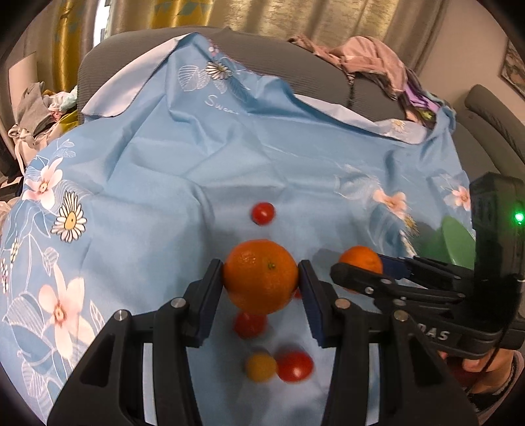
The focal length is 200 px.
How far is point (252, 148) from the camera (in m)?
0.280
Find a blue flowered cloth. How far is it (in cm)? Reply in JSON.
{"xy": [126, 209], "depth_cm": 17.9}
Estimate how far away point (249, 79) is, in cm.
35.3
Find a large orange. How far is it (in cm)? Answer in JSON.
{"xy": [261, 274], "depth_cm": 9.8}
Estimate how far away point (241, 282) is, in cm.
9.9
